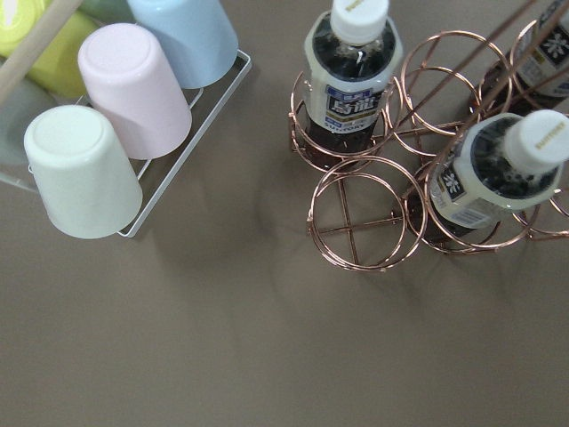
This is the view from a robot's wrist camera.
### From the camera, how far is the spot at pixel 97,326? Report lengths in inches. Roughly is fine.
16 inches or so.

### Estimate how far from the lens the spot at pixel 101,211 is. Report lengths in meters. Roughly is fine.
Estimated at 0.29 meters.

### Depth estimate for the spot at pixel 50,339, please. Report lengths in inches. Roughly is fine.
I'd say 16 inches.

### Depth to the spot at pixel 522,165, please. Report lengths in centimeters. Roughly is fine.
Somewhere near 25 centimeters.

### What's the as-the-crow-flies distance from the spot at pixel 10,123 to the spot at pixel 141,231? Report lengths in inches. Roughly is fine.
Looks like 6 inches.

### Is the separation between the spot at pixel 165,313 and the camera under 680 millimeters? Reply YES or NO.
YES.

